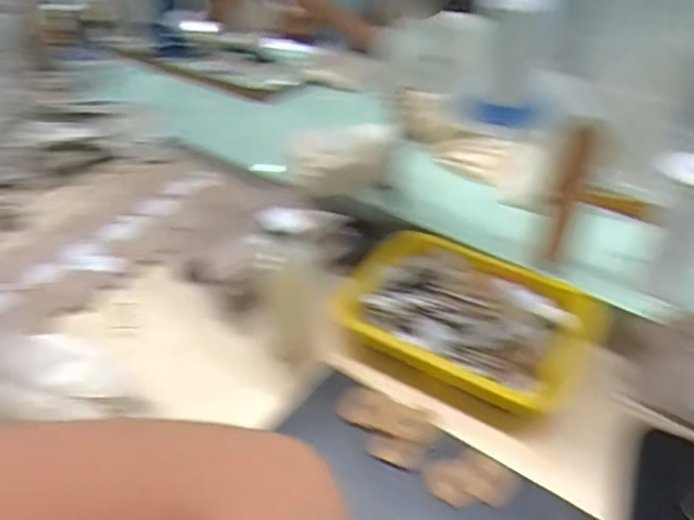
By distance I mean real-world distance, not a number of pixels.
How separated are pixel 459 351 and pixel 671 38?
0.496 metres

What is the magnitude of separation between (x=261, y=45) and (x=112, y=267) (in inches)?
26.38

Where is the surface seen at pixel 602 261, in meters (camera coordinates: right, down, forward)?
(0.322, 0.001, 0.704)

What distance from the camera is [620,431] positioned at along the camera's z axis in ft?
1.730

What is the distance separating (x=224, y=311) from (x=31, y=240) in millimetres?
320

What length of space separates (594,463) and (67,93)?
3.873 ft

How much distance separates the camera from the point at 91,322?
2.182 ft

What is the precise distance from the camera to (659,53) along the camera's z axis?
0.723 meters

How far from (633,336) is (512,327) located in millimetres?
125

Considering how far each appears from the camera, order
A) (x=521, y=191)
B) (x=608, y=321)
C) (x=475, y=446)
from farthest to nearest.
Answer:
(x=521, y=191)
(x=608, y=321)
(x=475, y=446)

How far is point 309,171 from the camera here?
0.808m

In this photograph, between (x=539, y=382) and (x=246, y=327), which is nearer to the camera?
(x=539, y=382)

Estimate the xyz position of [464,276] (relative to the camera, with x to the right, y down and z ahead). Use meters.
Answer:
(0.141, 0.020, 0.669)

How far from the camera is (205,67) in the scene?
3.839ft

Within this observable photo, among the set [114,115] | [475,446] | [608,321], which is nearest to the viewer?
[475,446]

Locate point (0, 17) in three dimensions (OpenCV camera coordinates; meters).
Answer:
(-0.859, -0.601, 1.381)

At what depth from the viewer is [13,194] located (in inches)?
33.44

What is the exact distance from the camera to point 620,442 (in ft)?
1.712

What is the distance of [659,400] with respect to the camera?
538 millimetres

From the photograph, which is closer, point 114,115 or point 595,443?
point 595,443

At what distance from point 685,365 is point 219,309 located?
500 mm

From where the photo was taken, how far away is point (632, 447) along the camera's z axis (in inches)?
20.40
